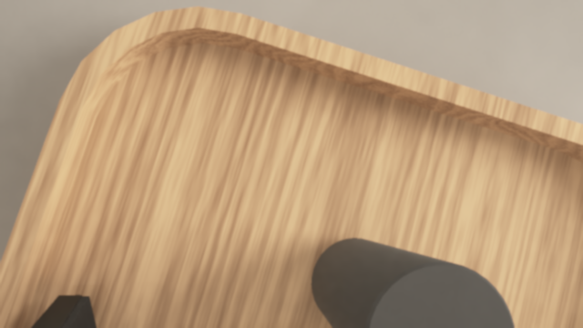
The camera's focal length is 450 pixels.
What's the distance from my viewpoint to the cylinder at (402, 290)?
approx. 3in
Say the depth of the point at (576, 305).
approx. 6in
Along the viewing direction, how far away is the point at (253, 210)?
approx. 6in
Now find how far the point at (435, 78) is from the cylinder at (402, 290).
approx. 3in
